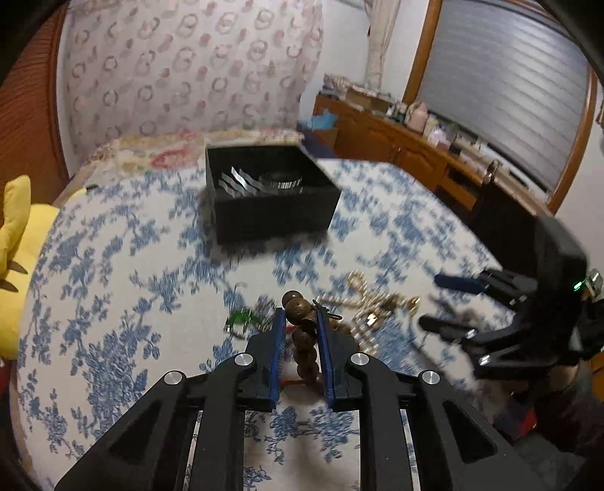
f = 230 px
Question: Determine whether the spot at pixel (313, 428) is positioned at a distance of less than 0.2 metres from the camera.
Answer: Yes

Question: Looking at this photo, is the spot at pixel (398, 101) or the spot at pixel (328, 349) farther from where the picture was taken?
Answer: The spot at pixel (398, 101) is further.

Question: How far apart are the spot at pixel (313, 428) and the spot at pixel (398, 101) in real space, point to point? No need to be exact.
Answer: Around 2.2 metres, point to point.

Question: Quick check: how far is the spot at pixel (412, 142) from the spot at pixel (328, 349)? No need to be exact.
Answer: That's roughly 1.6 metres.

